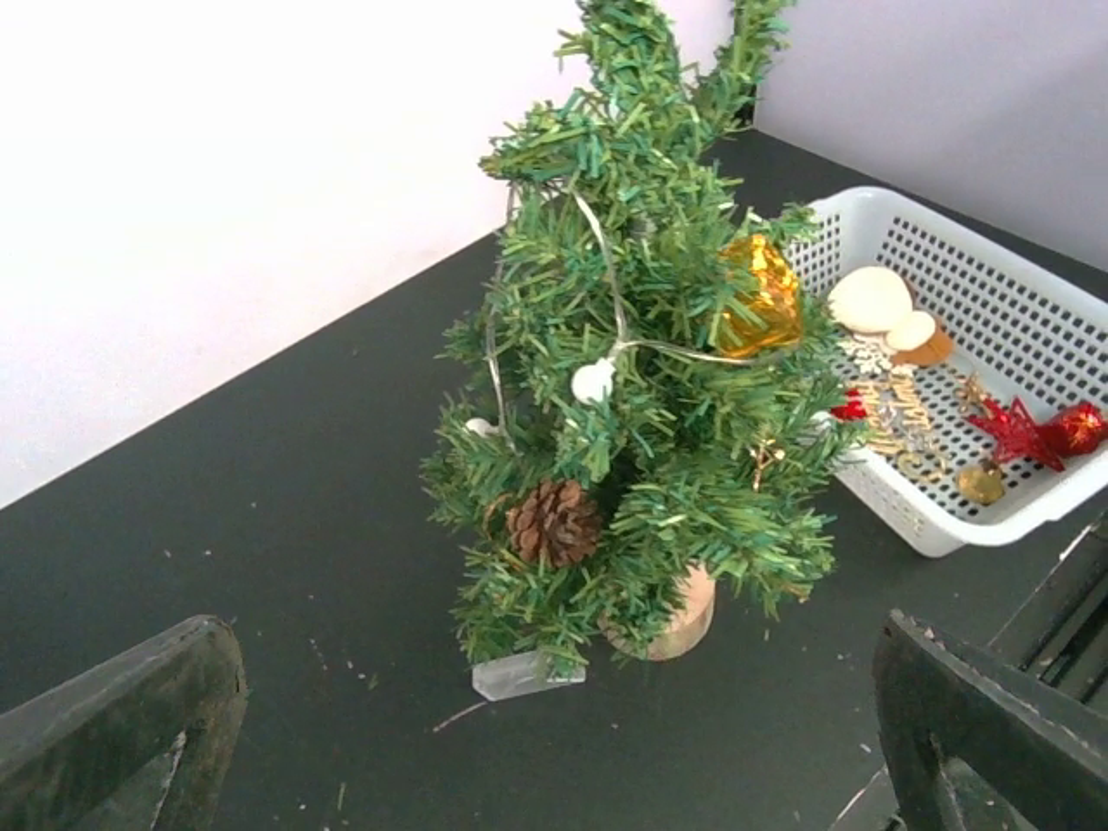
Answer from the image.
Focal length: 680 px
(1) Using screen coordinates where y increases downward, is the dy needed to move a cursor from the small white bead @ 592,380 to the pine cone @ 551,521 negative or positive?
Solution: Positive.
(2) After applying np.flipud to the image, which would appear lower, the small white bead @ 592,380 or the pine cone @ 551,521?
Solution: The small white bead.
